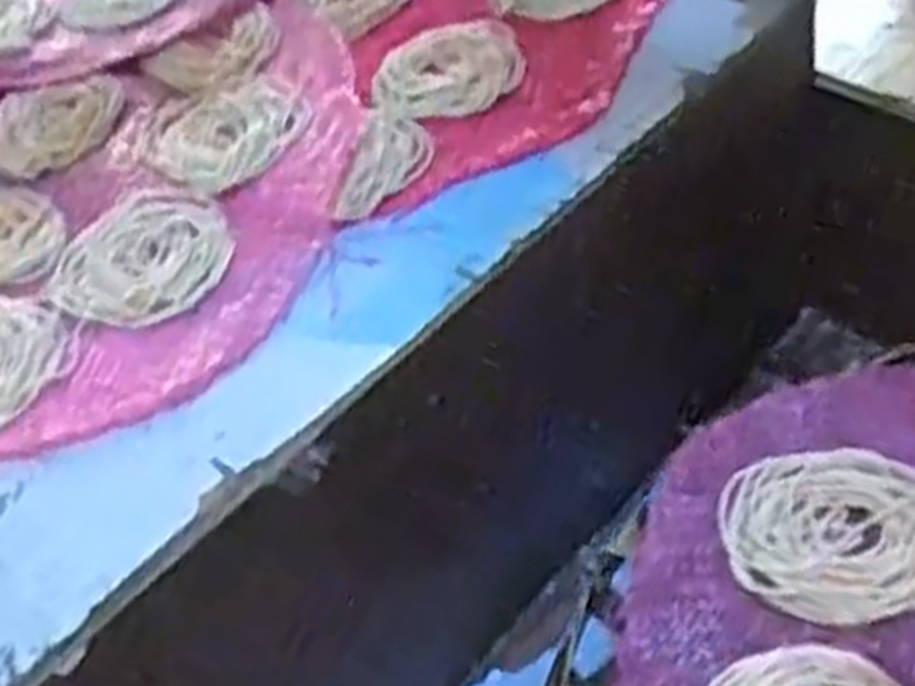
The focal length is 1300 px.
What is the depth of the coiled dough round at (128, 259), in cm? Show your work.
Edge pixels: (60, 259), (231, 259)
Physical size ≈ 7.5 cm
Size in pixels = 231 - 60 = 171 px
Distance = focal length · physical size / size in pixels = 1300 · 7.5 / 171 = 57.0 cm
